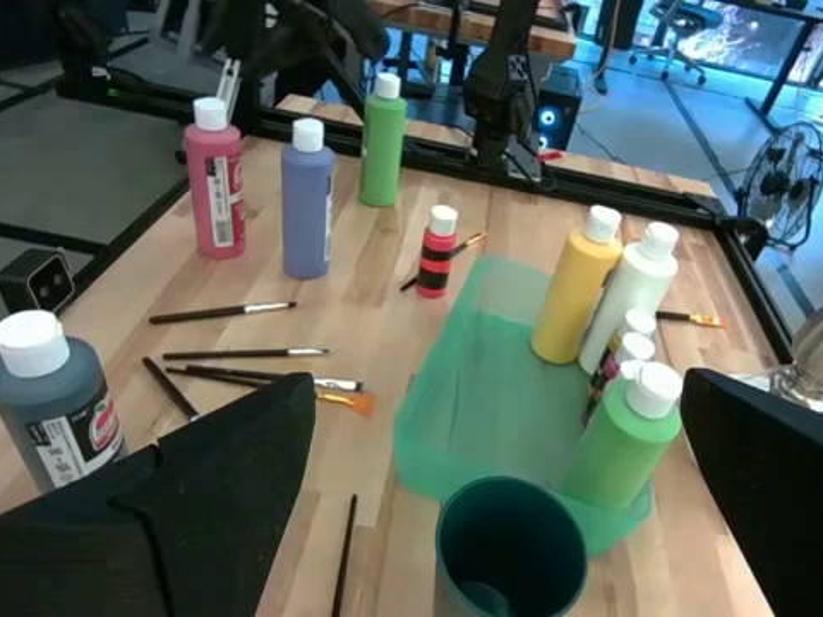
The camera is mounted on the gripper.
(1) If the pink paint bottle @ 213,137 were picked up and set down at the yellow bottle @ 590,251, which way would it have moved across the image: left or right?
Solution: right
(2) Is a gripper opening of 0.7 inches too small to fit around the yellow bottle @ 590,251? Reply YES or NO.
Solution: YES
(3) I'm curious, is the pink paint bottle @ 213,137 wider than 0.9 inches? Reply YES or NO.
Solution: YES
